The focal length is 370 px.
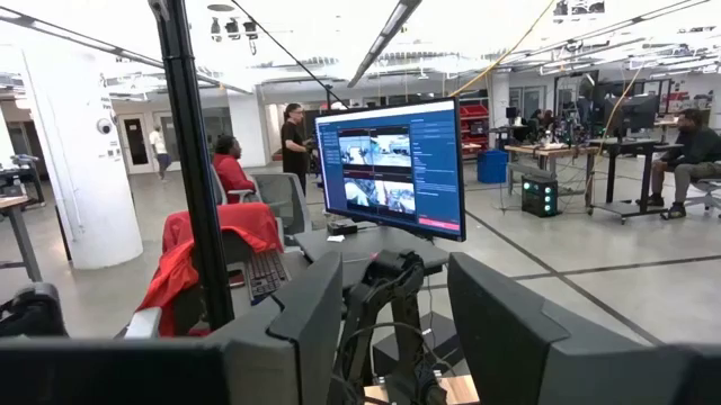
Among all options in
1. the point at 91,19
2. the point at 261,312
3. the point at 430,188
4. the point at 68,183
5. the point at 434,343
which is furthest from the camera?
the point at 68,183

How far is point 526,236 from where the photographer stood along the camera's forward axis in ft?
14.07

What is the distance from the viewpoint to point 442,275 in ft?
11.47

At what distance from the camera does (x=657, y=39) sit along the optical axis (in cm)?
492.4

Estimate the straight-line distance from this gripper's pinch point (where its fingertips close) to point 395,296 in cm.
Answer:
52.9

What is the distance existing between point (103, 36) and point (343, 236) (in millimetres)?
3738

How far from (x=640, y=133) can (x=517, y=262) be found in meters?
2.46

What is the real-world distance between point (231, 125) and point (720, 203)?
6.60 metres

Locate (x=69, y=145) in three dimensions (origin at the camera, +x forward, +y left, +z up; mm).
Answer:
(3744, 3019, 603)

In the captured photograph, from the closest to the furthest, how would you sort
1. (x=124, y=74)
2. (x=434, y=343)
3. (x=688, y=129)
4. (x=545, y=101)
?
(x=434, y=343)
(x=688, y=129)
(x=124, y=74)
(x=545, y=101)

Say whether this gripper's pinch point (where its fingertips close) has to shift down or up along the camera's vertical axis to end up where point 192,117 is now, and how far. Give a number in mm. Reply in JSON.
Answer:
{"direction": "up", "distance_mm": 151}

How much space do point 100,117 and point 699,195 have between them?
7303 millimetres

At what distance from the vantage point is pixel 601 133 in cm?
461.7

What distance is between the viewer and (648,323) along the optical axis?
2.51 metres

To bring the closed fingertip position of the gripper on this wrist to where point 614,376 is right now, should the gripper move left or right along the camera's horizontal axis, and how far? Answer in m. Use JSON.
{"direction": "right", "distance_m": 0.021}

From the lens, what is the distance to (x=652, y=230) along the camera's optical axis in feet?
13.63

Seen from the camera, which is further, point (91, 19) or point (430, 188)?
point (91, 19)

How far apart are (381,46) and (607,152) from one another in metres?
3.20

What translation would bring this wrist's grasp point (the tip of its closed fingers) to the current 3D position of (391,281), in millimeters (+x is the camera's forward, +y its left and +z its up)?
(498, -41, -111)

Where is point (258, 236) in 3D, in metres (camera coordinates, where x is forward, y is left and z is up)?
(1.716, 0.479, -0.155)

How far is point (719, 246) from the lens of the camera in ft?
11.76

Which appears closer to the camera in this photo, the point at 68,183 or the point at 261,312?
the point at 261,312

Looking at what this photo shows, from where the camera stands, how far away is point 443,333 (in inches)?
85.90

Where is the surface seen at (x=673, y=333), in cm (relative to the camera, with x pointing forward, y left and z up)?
(238.1, -206.1, -85.6)

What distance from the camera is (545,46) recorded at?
5.33m

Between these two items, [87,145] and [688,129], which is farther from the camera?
[688,129]

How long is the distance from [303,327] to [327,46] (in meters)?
5.87
